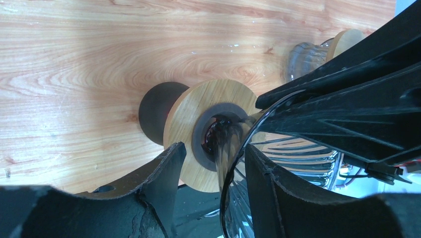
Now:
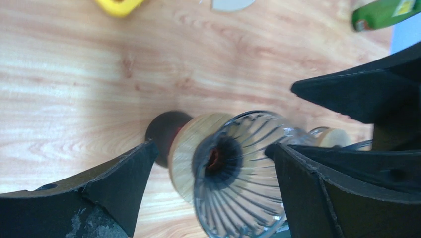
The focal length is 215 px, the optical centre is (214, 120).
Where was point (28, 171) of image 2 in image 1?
[4, 112]
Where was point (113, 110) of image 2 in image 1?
[89, 32]
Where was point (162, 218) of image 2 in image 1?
hidden
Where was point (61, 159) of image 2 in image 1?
[40, 96]
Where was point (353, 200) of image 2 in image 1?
on the gripper
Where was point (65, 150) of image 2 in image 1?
[42, 85]
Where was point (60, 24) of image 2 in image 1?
out of view
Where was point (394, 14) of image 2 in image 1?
out of view
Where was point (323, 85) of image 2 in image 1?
moved
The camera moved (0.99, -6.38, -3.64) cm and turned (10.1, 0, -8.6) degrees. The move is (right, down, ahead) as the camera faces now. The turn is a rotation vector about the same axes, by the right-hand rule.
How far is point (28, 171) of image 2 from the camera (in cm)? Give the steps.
Match in image 1: (4, 112)
Lens distortion: small
Corrected for the turn = (4, 112) rotated by (-10.1, 0, 8.6) degrees = (6, 119)
Shift in y = 119 − 171 = -52 px
Pixels from centre = 119 − 120 = -1 px
Depth = (focal length × move down − pixels from centre × move ahead) / shift = (215 × (-6.38) − (-1) × (-3.64)) / (-52) = (-1371.7 − 3.64) / (-52) = -1375.34 / (-52) = 26.4 cm
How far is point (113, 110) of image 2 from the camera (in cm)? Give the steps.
Match in image 1: (89, 32)
Lens distortion: small
Corrected for the turn = (89, 32) rotated by (-10.1, 0, 8.6) degrees = (107, 57)
Shift in y = 57 − 110 = -53 px
Pixels from centre = 57 − 120 = -63 px
Depth = (focal length × move down − pixels from centre × move ahead) / shift = (215 × (-6.38) − (-63) × (-3.64)) / (-53) = (-1371.7 − 229.32) / (-53) = -1601.02 / (-53) = 30.2 cm
